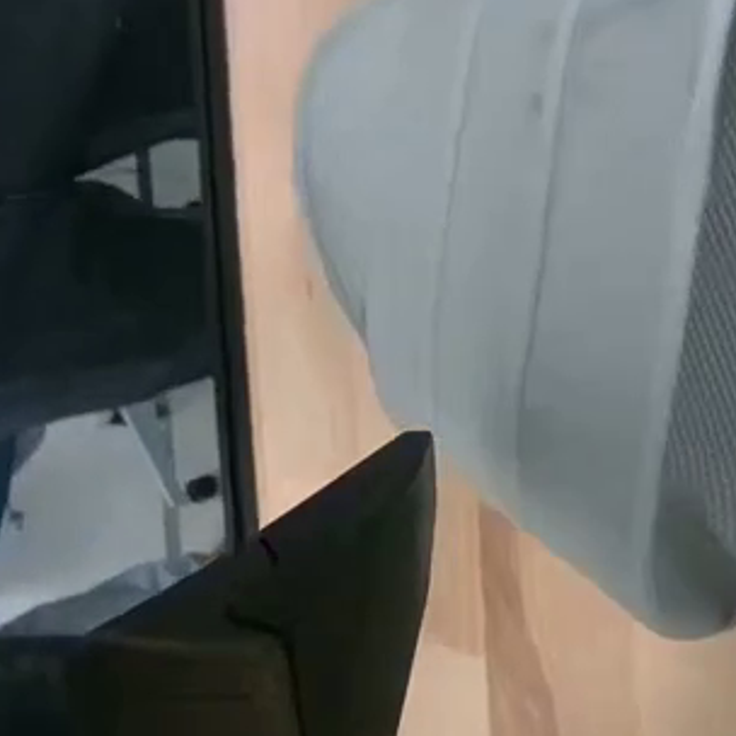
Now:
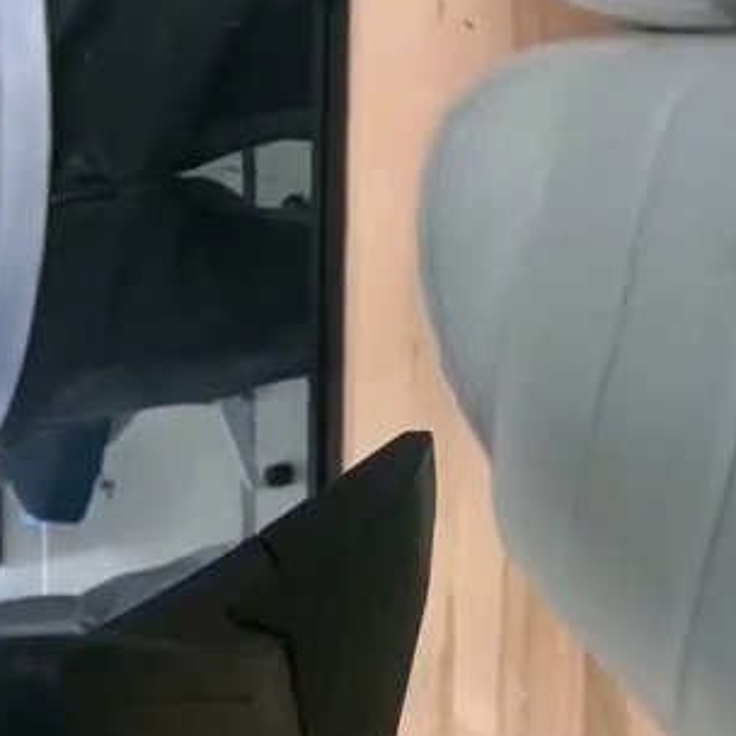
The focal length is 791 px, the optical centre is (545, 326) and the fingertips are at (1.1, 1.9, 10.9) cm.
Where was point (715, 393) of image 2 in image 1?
[524, 211]
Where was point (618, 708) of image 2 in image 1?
[512, 571]
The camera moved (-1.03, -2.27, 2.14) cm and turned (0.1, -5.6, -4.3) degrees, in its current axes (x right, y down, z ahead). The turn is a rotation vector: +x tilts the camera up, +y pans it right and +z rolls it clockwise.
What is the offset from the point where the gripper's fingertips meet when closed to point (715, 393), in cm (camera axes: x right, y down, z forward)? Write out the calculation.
Same point in image 1: (524, 211)
Lens distortion: small
With the camera's turn undone = (524, 211) rotated by (-0.1, 5.6, 4.3) degrees = (610, 214)
Parallax in y = 214 - 393 = -179 px
Pixels from centre = 214 - 326 = -112 px
Depth = (focal length · move down - pixels from centre · move ahead) / parallax = (791 · (-2.27) - (-112) · 2.14) / (-179) = (-1795.57 - (-239.68)) / (-179) = -1555.89 / (-179) = 8.7 cm
Right of the camera = (x - centre x) · depth / focal length = (715 - 545) · 8.7 / 791 = 1.9 cm
Down from the camera = (y - centre y) · depth / focal length = (393 - 326) · 8.7 / 791 = 0.7 cm
From the fingertips = (right, down, depth) - fingertips = (1.9, 0.7, 8.7) - (1.1, 1.9, 10.9) = (0.8, -1.2, -2.2) cm
Is that point where the fingertips would close? no
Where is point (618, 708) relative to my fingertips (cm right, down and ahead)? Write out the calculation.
Same point in image 1: (512, 571)
Lens distortion: small
With the camera's turn undone = (512, 571) rotated by (-0.1, 5.6, 4.3) degrees = (571, 572)
Parallax in y = 572 - 708 = -136 px
Pixels from centre = 572 - 326 = 246 px
Depth = (focal length · move down - pixels from centre · move ahead) / parallax = (791 · (-2.27) - 246 · 2.14) / (-136) = (-1795.57 - 526.44) / (-136) = -2322.01 / (-136) = 17.1 cm
Right of the camera = (x - centre x) · depth / focal length = (618 - 545) · 17.1 / 791 = 1.6 cm
Down from the camera = (y - centre y) · depth / focal length = (708 - 326) · 17.1 / 791 = 8.3 cm
From the fingertips = (right, down, depth) - fingertips = (1.6, 8.3, 17.1) - (1.1, 1.9, 10.9) = (0.5, 6.4, 6.2) cm
Is that point where the fingertips would close? no
